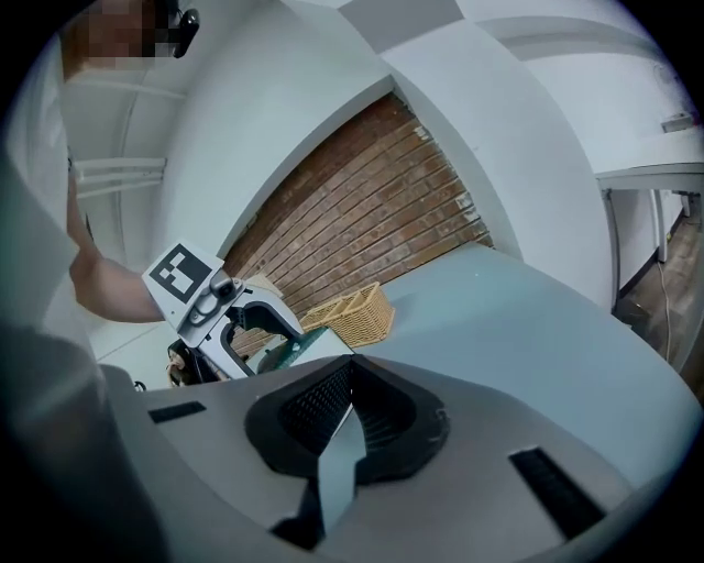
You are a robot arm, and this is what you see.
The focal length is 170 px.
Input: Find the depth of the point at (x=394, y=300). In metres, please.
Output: It's 0.503 m away.
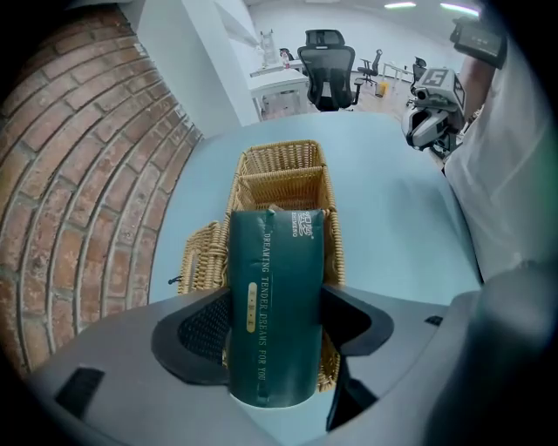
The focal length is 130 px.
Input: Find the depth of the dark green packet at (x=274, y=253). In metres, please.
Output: It's 0.096 m away.
